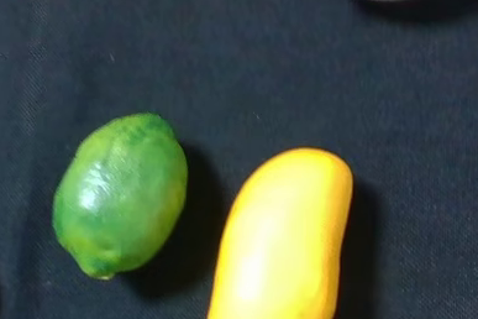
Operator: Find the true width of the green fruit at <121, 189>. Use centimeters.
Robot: 5.9
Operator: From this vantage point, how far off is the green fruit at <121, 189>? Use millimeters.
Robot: 365
